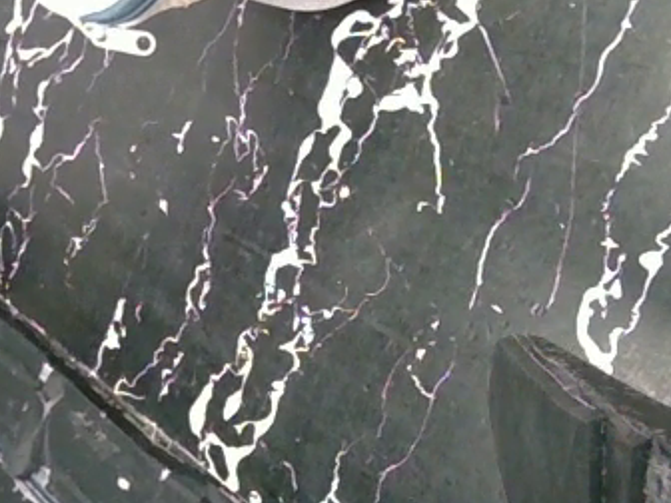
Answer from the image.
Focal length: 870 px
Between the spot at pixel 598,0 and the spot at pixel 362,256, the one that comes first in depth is the spot at pixel 598,0.
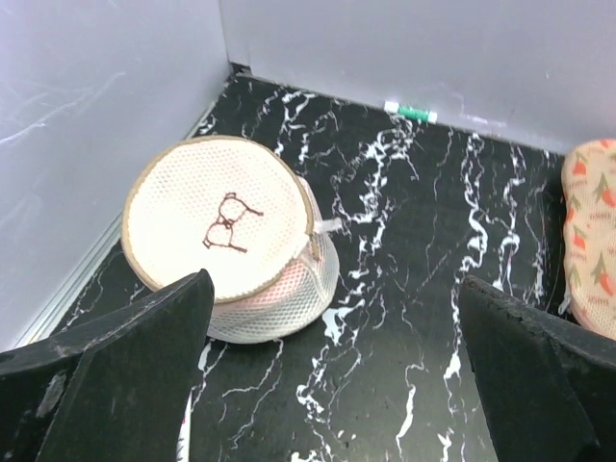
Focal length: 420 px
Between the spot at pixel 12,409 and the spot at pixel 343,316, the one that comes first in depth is the spot at pixel 12,409.
